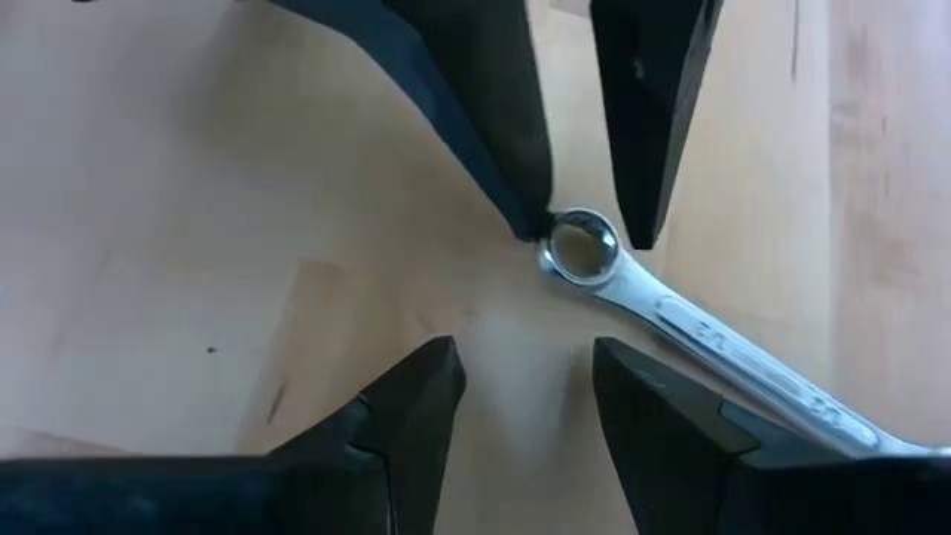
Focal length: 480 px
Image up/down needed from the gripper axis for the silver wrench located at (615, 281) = Up
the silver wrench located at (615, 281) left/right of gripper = Right
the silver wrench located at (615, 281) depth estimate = 4 inches
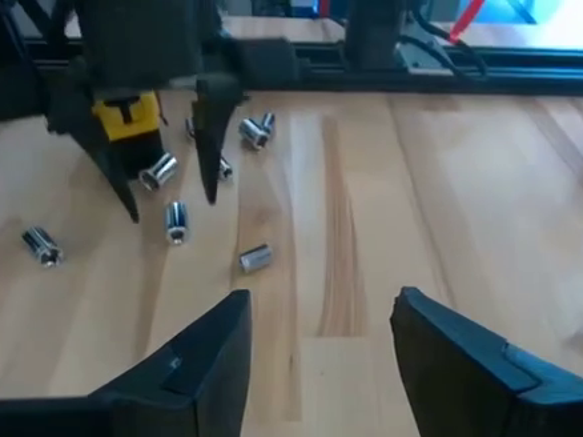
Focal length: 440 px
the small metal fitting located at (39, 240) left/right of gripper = Left
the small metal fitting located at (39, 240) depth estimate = 11 inches
